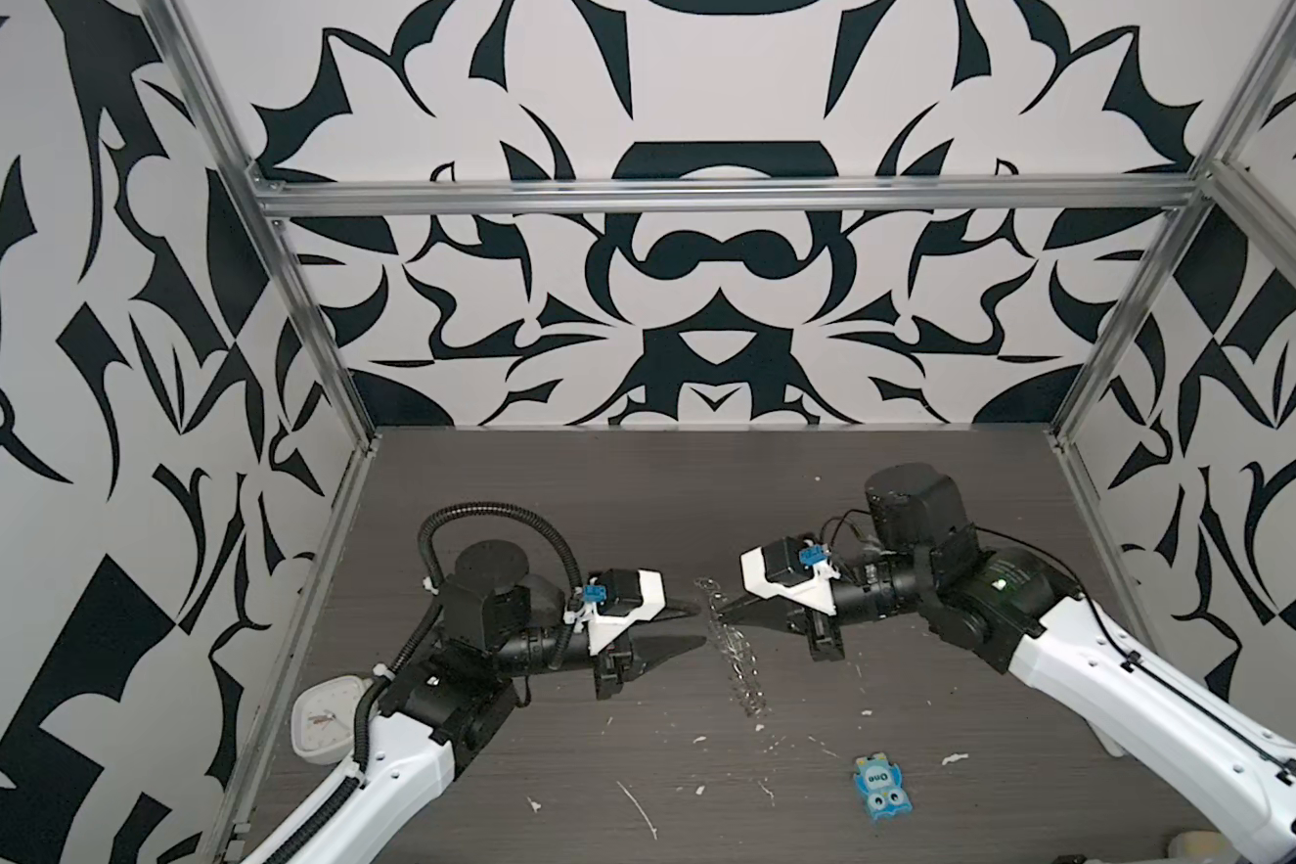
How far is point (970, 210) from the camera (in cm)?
99.1
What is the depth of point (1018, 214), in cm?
99.1
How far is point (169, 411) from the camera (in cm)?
82.1
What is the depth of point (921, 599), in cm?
56.3
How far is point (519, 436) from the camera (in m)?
1.225
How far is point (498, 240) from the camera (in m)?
1.010
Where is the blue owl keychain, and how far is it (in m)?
(880, 783), 0.850 m
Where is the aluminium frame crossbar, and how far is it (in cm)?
(267, 195), 92.8 cm
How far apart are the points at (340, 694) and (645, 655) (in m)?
0.481
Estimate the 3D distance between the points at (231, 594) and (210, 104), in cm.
57.6
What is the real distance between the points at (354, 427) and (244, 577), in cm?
35.6
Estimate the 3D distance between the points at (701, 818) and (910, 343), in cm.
76.2
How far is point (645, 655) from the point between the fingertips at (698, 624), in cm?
7.3
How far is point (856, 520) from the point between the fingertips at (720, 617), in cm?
15.1
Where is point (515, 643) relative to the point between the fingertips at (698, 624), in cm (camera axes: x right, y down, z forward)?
-15.4, 0.5, -6.4
